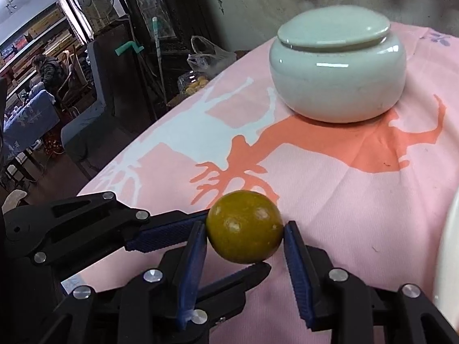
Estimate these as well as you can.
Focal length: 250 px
If the pale green lidded ceramic jar should be pushed away from the round yellow-green citrus fruit at pixel (245,225), do the fingers go on its right or left side in the camera image? Answer: Left
To shift a digital zoom from framing the pale green lidded ceramic jar to framing the round yellow-green citrus fruit at pixel (245,225), which horizontal direction must the view pan in the image, left or right? Answer: Left
Would the round yellow-green citrus fruit at pixel (245,225) need a longer hook than the pale green lidded ceramic jar to pull it in to the camera? Answer: No
Suppose the length of the pale green lidded ceramic jar minus the length of the round yellow-green citrus fruit at pixel (245,225) came out below zero. Must something have gone wrong? Answer: Yes
Suppose you set the round yellow-green citrus fruit at pixel (245,225) and the pale green lidded ceramic jar one over the other. Which one could fully conceal the other beneath it, the pale green lidded ceramic jar or the round yellow-green citrus fruit at pixel (245,225)? Answer: The pale green lidded ceramic jar
